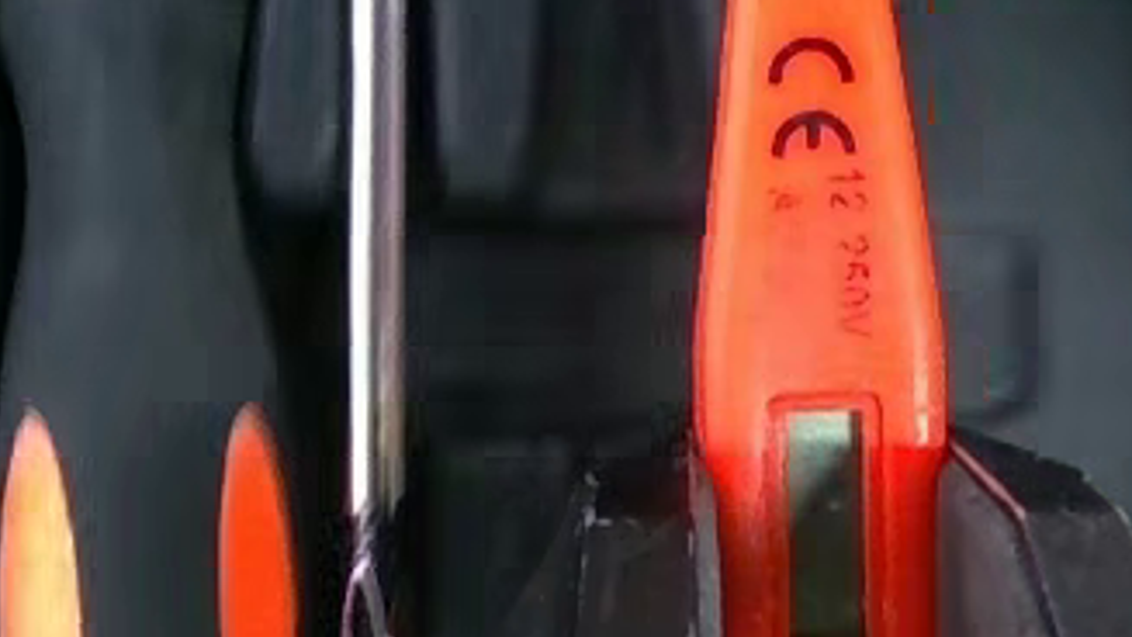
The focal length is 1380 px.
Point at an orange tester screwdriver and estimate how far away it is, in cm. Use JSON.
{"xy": [794, 406], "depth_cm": 9.1}
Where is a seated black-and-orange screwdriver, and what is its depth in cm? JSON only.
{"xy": [140, 572], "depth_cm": 10.4}
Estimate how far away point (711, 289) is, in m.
0.094
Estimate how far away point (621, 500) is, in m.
0.087
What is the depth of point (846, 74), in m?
0.093
